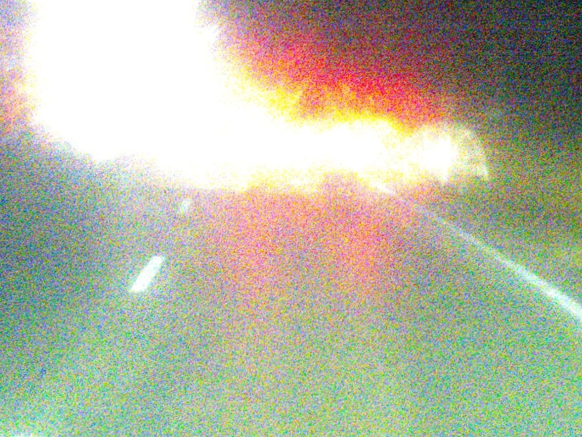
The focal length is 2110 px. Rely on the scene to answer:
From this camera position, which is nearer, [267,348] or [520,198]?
[267,348]

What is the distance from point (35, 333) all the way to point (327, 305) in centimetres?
325

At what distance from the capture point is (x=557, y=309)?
16.7 m

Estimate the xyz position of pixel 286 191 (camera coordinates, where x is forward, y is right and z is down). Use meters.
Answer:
(30.15, -0.06, -0.38)

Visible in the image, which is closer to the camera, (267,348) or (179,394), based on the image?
(179,394)

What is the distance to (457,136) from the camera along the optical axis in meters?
37.0

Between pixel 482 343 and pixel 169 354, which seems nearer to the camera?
pixel 169 354

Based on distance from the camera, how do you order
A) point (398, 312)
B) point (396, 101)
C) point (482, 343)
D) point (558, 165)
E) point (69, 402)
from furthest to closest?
point (558, 165) → point (396, 101) → point (398, 312) → point (482, 343) → point (69, 402)

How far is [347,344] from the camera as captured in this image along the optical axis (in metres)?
13.9

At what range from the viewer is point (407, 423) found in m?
10.2

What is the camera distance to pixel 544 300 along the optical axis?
16728 mm

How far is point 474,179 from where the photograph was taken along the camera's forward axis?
36998 mm

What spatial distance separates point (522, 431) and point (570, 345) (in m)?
3.75

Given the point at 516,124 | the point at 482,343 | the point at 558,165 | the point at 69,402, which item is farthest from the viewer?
the point at 516,124

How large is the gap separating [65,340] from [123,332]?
1.29ft

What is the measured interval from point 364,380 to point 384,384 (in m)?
0.46

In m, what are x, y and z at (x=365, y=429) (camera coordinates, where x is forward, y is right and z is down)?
(10.17, 0.36, 1.01)

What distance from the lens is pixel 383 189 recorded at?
1194 inches

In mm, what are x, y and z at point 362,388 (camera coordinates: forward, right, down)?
(11849, 400, 943)

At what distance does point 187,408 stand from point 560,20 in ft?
152

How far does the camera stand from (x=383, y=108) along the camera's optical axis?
1189 inches

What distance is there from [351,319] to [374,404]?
4696mm

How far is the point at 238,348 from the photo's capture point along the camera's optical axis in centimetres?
1389
